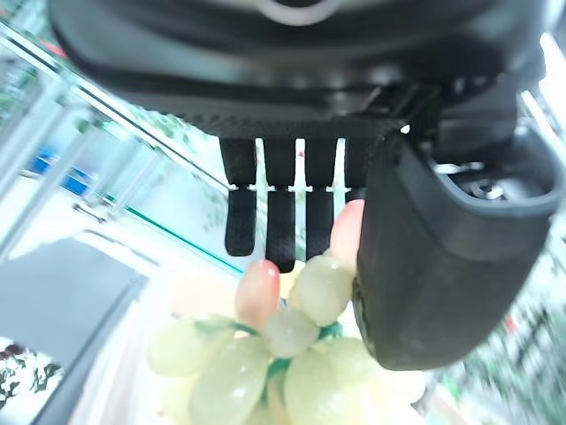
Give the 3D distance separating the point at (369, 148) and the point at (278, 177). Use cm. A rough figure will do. 5 cm
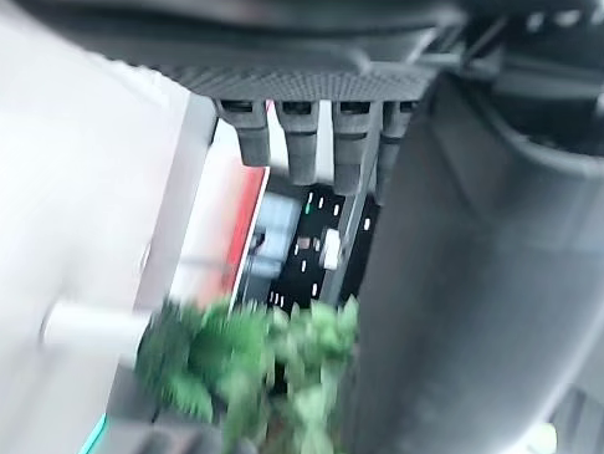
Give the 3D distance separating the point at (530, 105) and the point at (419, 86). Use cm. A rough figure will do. 4 cm
